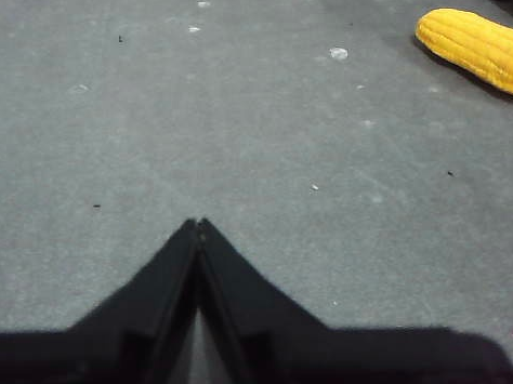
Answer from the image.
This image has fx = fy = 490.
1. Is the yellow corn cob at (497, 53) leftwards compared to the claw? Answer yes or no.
No
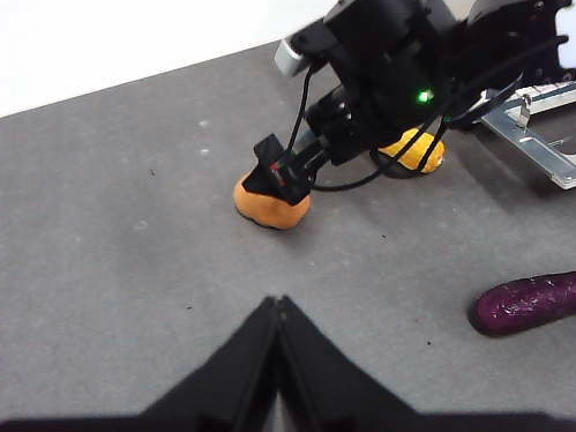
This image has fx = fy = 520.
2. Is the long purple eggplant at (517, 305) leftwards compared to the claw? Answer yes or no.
No
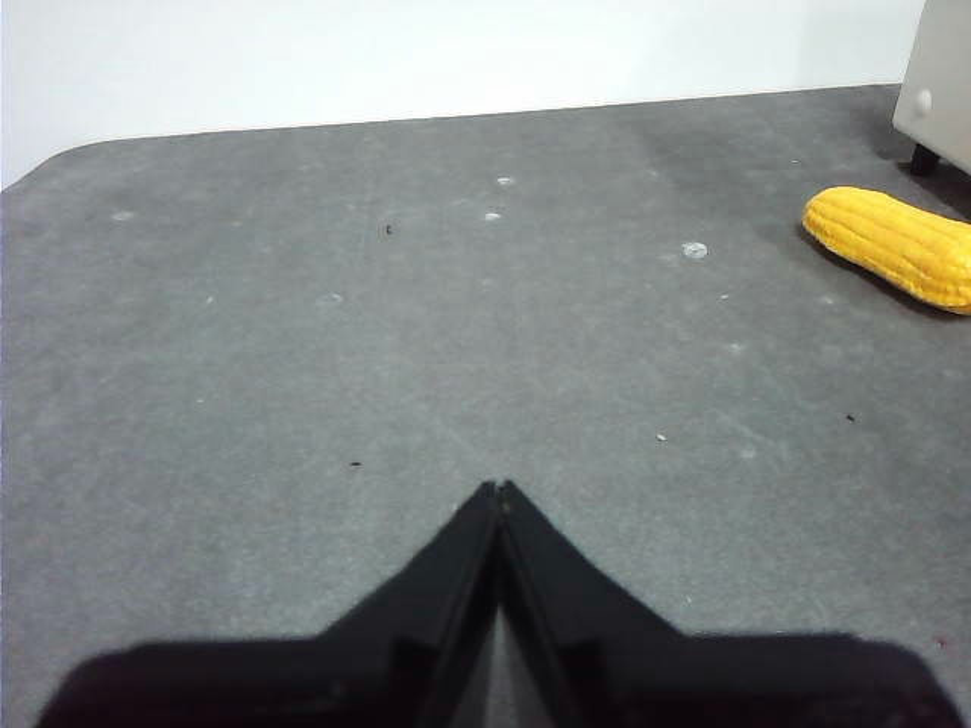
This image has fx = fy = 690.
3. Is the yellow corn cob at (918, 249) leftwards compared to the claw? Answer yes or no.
No
